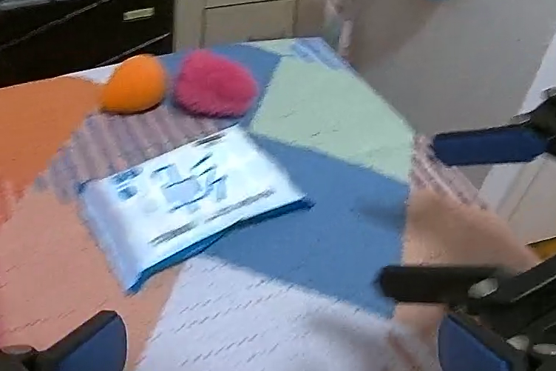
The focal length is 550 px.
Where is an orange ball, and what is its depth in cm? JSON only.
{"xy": [137, 85], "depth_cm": 38.5}
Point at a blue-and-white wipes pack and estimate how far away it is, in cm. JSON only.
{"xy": [149, 215], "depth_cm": 30.9}
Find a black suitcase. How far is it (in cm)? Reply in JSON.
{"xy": [46, 18], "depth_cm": 81.1}
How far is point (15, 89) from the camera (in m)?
0.402
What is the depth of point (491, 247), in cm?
36.1
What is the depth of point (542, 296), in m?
0.163
